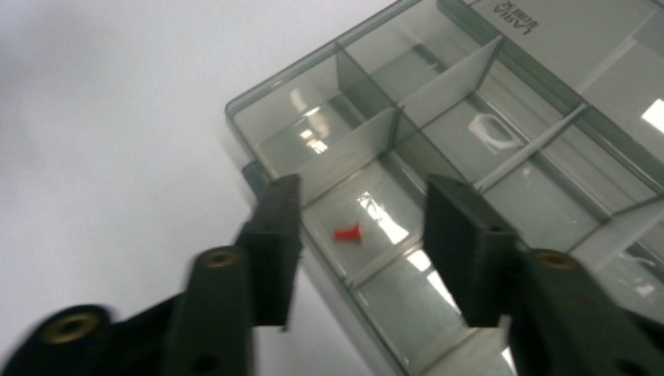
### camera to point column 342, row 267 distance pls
16.7 cm

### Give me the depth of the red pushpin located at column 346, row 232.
17.2 cm

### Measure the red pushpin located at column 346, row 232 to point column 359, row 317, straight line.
4.0 cm

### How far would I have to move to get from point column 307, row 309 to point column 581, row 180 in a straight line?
15.3 cm

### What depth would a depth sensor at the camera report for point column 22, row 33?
23.8 cm

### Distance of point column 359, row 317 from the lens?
15.9 cm

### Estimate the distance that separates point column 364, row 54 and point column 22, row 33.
24.2 cm

